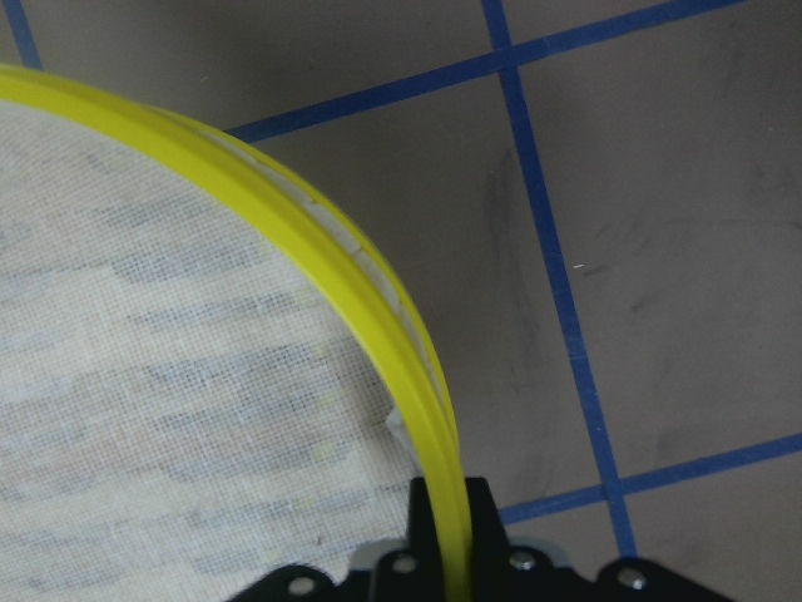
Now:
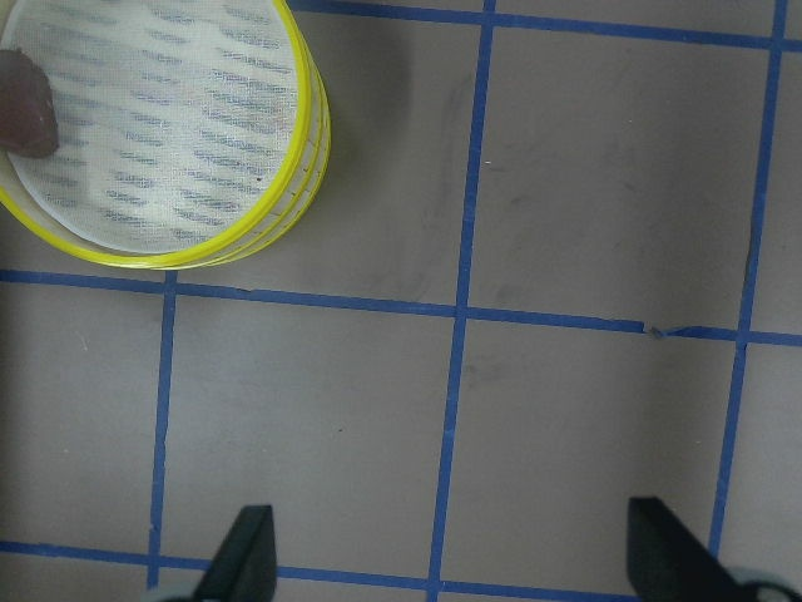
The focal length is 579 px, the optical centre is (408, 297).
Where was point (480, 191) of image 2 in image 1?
[581, 310]
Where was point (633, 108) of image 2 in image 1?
[767, 108]
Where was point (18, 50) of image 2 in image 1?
out of view
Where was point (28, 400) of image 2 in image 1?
out of view
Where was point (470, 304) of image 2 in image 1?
[622, 474]
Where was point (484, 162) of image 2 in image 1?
[572, 267]
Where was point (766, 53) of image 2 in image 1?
out of view
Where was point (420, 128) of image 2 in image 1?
[461, 253]
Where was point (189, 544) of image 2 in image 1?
out of view
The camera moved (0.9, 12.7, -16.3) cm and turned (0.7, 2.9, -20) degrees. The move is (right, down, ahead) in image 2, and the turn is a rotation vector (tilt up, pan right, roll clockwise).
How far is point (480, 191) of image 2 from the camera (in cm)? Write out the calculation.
Same point in image 1: (581, 310)
Lens distortion: small
With the camera's turn undone = (581, 310) rotated by (-0.7, -2.9, 20) degrees = (534, 369)
Shift in y = 369 − 191 = 178 px
Pixels from centre = 369 − 297 = 72 px
Depth = (focal length × move down − pixels from centre × move ahead) / shift = (579 × 12.7 − 72 × (-16.3)) / 178 = (7353.3 − (-1173.6)) / 178 = 8526.9 / 178 = 47.9 cm
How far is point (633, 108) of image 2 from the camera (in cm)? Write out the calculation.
Same point in image 1: (767, 108)
Lens distortion: small
With the camera's turn undone = (767, 108) rotated by (-0.7, -2.9, 20) degrees = (767, 246)
Shift in y = 246 − 108 = 138 px
Pixels from centre = 246 − 297 = -51 px
Depth = (focal length × move down − pixels from centre × move ahead) / shift = (579 × 12.7 − (-51) × (-16.3)) / 138 = (7353.3 − 831.3) / 138 = 6522 / 138 = 47.3 cm
